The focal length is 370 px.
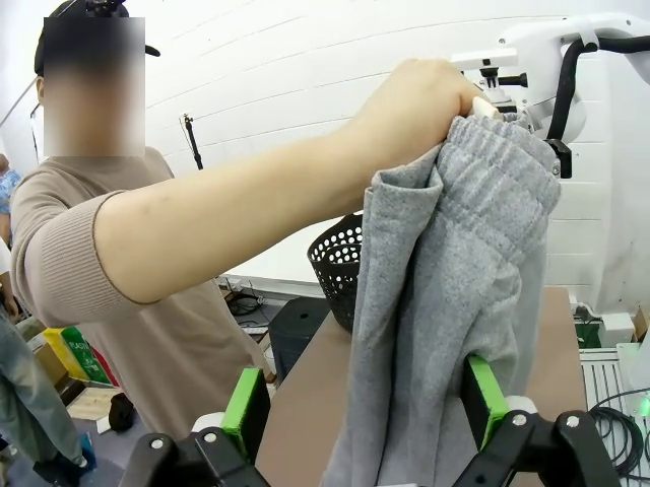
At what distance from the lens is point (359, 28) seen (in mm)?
1465

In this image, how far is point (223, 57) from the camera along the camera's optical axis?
1780 millimetres

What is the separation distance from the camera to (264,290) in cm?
258.5

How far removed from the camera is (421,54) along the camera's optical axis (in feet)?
4.67

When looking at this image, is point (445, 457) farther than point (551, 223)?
No

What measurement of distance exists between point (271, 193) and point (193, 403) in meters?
0.51

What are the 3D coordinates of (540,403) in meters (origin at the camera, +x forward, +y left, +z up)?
(0.517, -0.374, -0.267)

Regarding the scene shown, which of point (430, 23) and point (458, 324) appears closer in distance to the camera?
point (458, 324)

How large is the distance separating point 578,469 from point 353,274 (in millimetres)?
651

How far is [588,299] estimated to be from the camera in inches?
61.83

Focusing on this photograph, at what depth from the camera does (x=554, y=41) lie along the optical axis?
0.35 metres

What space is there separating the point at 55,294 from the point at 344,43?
64.76 inches

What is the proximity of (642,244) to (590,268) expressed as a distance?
315 millimetres

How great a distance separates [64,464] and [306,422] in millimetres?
1789

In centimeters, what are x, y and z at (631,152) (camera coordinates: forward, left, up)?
(116.7, -135.5, 42.2)

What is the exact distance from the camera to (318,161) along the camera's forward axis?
214mm

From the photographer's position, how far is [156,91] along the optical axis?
206.2 centimetres

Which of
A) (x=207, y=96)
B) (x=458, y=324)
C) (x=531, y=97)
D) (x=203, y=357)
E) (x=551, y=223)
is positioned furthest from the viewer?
(x=207, y=96)

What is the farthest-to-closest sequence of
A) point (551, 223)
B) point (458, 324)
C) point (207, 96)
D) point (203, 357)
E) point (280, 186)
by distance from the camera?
point (207, 96)
point (551, 223)
point (203, 357)
point (280, 186)
point (458, 324)

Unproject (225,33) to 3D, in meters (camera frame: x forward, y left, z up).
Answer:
(1.709, 0.527, 1.160)

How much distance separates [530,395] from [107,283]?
64.6 cm

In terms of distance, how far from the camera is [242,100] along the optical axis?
6.135 ft

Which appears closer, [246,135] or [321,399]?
[321,399]
